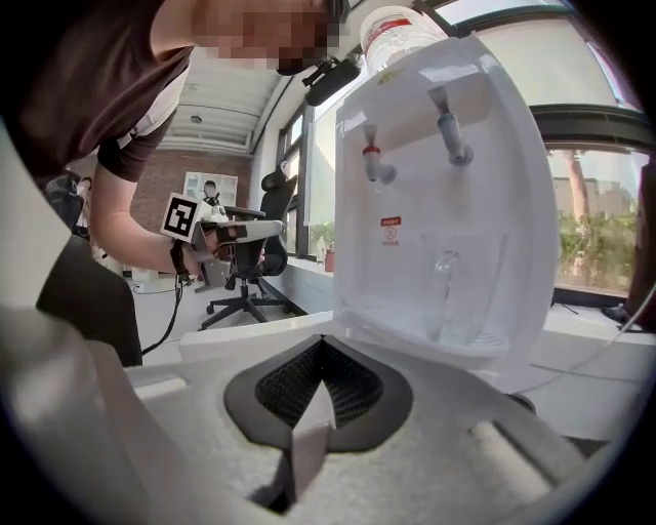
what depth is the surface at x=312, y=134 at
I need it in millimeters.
1359 millimeters
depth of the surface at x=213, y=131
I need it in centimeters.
209.2 centimeters
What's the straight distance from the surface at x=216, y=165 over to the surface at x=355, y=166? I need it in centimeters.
370.1 centimeters
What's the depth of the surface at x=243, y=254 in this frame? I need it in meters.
0.258 meters
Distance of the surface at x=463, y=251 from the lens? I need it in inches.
5.5 inches
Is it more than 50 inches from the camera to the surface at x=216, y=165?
yes
